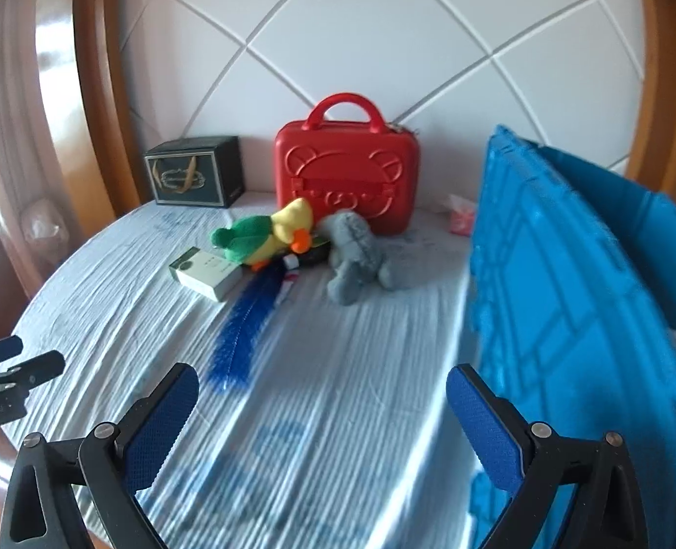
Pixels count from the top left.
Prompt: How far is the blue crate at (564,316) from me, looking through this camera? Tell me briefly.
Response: The blue crate at (564,316) appears at a camera distance of 14.7 cm.

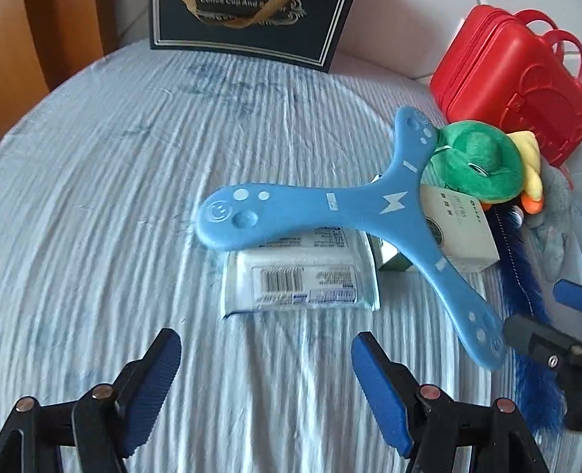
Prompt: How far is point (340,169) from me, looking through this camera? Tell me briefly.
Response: Point (340,169) appears at a camera distance of 26.6 cm.

